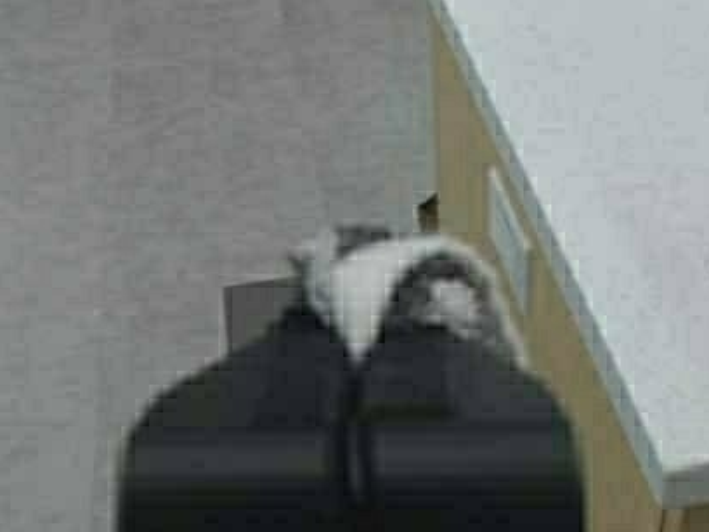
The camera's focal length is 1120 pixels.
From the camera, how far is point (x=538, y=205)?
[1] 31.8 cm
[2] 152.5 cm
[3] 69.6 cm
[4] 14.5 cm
3
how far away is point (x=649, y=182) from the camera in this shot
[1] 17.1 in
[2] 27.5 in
2
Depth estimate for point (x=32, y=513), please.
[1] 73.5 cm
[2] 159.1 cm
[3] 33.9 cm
2
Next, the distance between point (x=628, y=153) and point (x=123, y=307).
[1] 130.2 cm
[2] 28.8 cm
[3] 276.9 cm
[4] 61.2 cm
1
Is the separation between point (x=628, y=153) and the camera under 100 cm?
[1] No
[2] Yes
2
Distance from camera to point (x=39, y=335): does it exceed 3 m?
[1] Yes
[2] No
2
